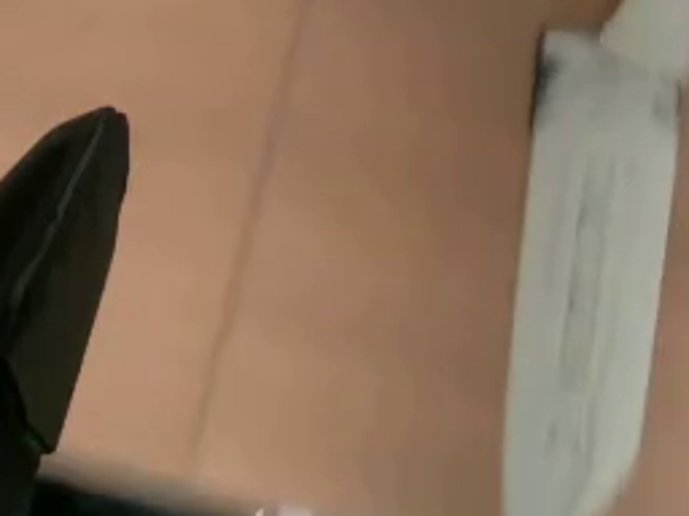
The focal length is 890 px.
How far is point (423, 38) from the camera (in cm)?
30.4
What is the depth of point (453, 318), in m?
0.293
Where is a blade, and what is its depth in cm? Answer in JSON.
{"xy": [612, 76], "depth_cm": 28.8}
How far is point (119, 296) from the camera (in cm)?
29.9
